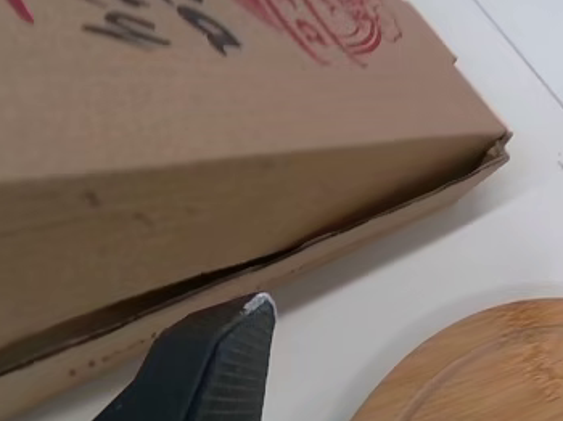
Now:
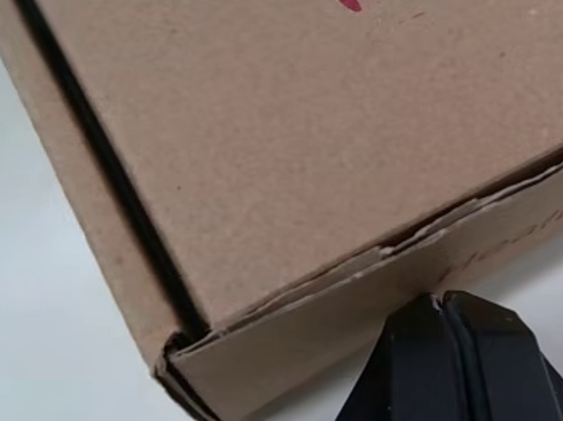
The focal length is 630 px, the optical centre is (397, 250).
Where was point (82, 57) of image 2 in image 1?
out of view
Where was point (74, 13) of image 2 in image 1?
out of view
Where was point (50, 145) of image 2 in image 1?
out of view
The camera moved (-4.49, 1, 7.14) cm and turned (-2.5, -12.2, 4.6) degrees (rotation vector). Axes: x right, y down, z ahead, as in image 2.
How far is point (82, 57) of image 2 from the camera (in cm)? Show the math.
Match in image 1: out of view, so can't triangulate
Depth ≈ 8.8 cm
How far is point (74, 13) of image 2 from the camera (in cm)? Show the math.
Match in image 1: out of view, so can't triangulate
Depth ≈ 9.2 cm
